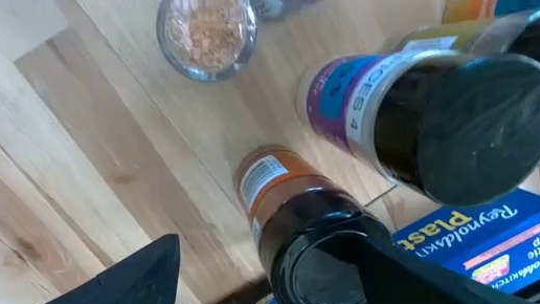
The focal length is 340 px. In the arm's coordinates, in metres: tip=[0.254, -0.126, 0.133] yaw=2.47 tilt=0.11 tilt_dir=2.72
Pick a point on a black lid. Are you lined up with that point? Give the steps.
Black lid: at (489, 116)
Spot straight below the gripper: (259, 217)
Offset right in the image ~ 0.057 m
Offset up in the image ~ 0.042 m
Image right, in the arm's axes = (cos(yaw), sin(yaw)) = (cos(2.47), sin(2.47)) = (-0.783, 0.622)
Image up, in the arm's axes = (-sin(yaw), cos(yaw)) = (-0.622, -0.783)
Move = offset right * image right + offset up * image up = 0.057 * (-0.783, 0.622) + 0.042 * (-0.622, -0.783) = (-0.071, 0.003) m
New position = tip + move = (0.254, -0.126) + (-0.071, 0.003) = (0.183, -0.123) m
Length of the move = sqrt((-0.071)**2 + 0.003**2) = 0.071 m
Lined up (within 0.02 m)? 0.071 >= 0.02, so no
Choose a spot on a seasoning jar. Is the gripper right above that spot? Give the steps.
Seasoning jar: at (443, 114)
Spot straight below the gripper: (259, 217)
Offset right in the image ~ 0.045 m
Offset up in the image ~ 0.042 m
Image right, in the arm's axes = (cos(yaw), sin(yaw)) = (cos(2.47), sin(2.47)) = (-0.783, 0.622)
Image up, in the arm's axes = (-sin(yaw), cos(yaw)) = (-0.622, -0.783)
Move = offset right * image right + offset up * image up = 0.045 * (-0.783, 0.622) + 0.042 * (-0.622, -0.783) = (-0.061, -0.005) m
New position = tip + move = (0.254, -0.126) + (-0.061, -0.005) = (0.193, -0.131) m
Length of the move = sqrt((-0.061)**2 + (-0.005)**2) = 0.061 m
Lined up (within 0.02 m)? 0.061 >= 0.02, so no
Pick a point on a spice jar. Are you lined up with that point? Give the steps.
Spice jar: at (207, 31)
Spot straight below the gripper: (259, 217)
Offset right in the image ~ -0.019 m
Offset up in the image ~ 0.067 m
Image right, in the arm's axes = (cos(yaw), sin(yaw)) = (cos(2.47), sin(2.47)) = (-0.783, 0.622)
Image up, in the arm's axes = (-sin(yaw), cos(yaw)) = (-0.622, -0.783)
Move = offset right * image right + offset up * image up = -0.019 * (-0.783, 0.622) + 0.067 * (-0.622, -0.783) = (-0.027, -0.064) m
New position = tip + move = (0.254, -0.126) + (-0.027, -0.064) = (0.227, -0.190) m
Length of the move = sqrt((-0.027)**2 + (-0.064)**2) = 0.069 m
Lined up (within 0.02 m)? 0.069 >= 0.02, so no
